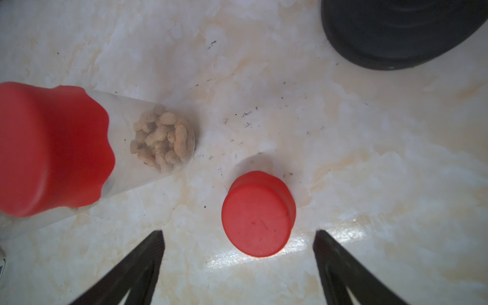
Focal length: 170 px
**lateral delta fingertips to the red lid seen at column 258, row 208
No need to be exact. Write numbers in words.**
right by sixteen millimetres

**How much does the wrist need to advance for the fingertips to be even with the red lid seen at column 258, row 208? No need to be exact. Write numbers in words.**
forty-seven millimetres

